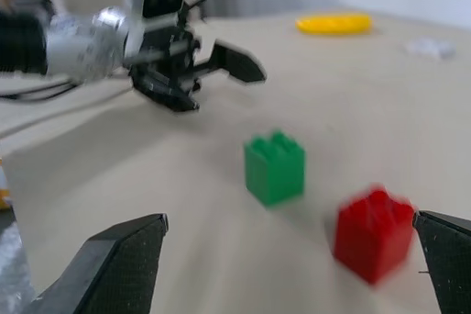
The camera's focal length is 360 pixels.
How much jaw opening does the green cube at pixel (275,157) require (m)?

0.043 metres

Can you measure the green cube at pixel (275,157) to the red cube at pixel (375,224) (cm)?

8.4 centimetres

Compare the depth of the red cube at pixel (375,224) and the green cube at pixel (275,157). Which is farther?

the green cube

